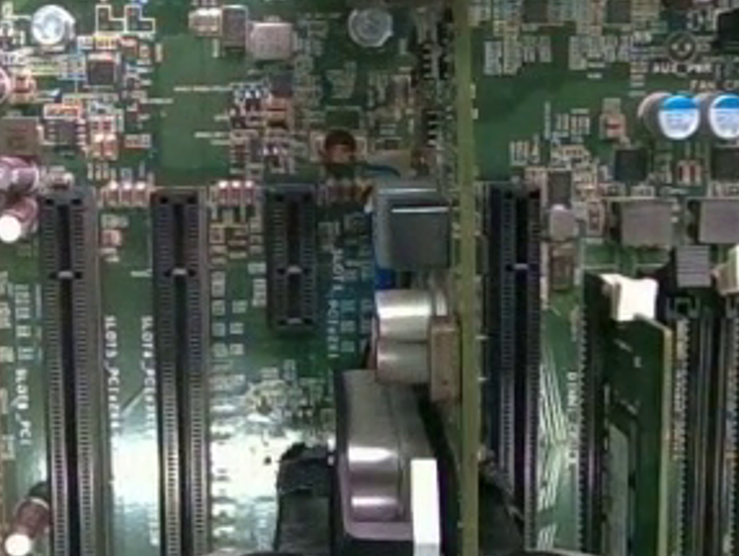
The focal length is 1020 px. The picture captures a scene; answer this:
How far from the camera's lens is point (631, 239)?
0.191m

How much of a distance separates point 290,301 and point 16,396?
0.180 feet

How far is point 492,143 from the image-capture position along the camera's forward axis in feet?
0.627

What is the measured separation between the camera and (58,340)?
189 millimetres

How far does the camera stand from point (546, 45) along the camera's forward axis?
189 millimetres

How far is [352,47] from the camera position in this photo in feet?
0.611

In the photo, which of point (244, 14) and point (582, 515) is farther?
point (582, 515)

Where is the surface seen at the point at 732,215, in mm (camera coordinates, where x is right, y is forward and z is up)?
(68, 194, 12)

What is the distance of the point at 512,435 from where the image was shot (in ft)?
0.637

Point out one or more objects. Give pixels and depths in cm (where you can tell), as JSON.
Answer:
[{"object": "green motherboard", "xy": [179, 60], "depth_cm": 18.4}, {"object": "gpu", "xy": [453, 316]}]

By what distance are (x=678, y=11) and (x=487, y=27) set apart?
3.6cm

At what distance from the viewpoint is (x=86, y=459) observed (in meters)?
0.194

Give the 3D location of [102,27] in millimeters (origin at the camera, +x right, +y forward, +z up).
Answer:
(-49, 182, 46)

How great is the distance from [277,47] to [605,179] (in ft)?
0.219

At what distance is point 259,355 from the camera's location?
19.5cm
